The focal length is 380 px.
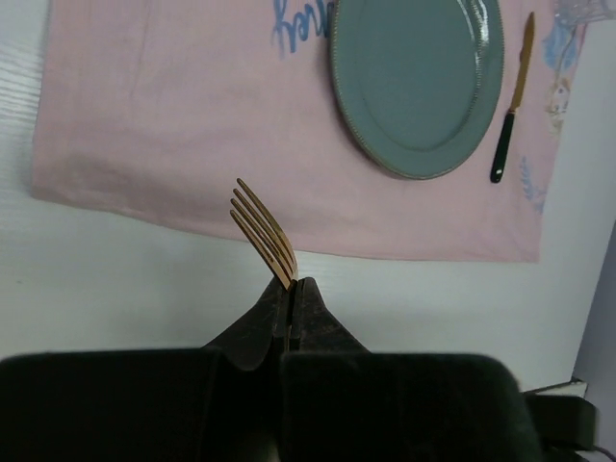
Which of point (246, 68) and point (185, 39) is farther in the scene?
point (246, 68)

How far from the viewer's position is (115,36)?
0.229 metres

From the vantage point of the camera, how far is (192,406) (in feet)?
0.114

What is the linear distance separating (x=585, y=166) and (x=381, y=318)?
42.5 centimetres

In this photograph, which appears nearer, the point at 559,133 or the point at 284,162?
the point at 284,162

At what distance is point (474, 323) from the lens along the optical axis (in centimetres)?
49.6

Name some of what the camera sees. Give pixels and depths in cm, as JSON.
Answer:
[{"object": "plate", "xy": [419, 82], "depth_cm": 35.4}, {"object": "pink placemat", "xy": [173, 125], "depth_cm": 25.5}]

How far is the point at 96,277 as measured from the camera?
253mm

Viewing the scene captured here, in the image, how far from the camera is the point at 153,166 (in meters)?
0.252

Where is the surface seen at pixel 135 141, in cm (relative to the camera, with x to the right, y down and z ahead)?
(-11.4, -6.2, 24.4)

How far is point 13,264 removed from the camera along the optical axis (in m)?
0.227

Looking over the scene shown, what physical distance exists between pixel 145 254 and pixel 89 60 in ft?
0.418

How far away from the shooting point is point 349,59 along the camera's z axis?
30.4cm

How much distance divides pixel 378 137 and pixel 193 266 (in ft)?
0.630

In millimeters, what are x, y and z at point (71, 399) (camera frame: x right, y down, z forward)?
(-20, 14, 32)

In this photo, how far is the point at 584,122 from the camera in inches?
21.17

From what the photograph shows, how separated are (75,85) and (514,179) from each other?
0.467 m

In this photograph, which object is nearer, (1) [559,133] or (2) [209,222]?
(2) [209,222]
